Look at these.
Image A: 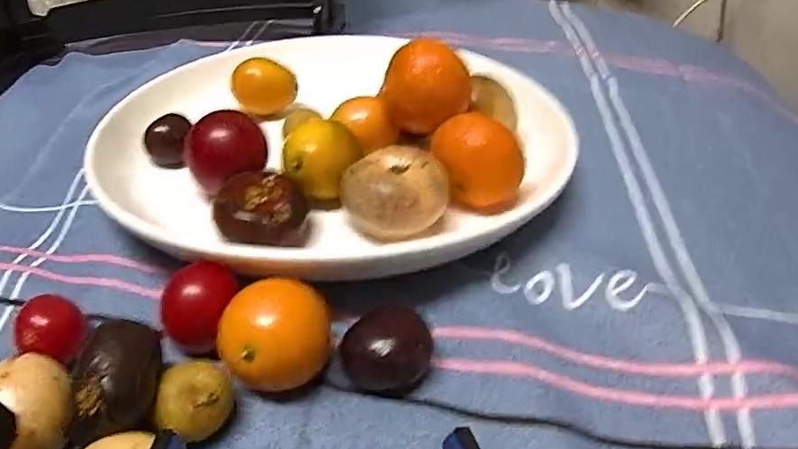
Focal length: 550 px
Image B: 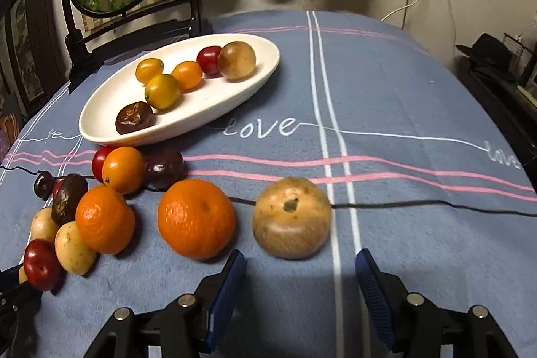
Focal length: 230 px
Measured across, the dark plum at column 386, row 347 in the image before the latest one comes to 0.030 meters.
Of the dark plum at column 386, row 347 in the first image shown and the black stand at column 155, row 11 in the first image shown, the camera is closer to the dark plum.
